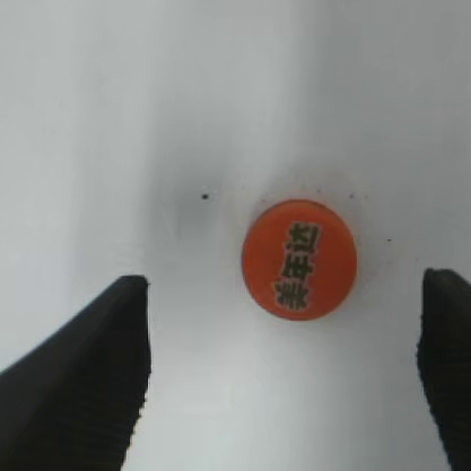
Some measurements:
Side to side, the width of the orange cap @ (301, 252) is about 0.027 m.
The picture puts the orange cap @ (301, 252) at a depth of 0.127 m.
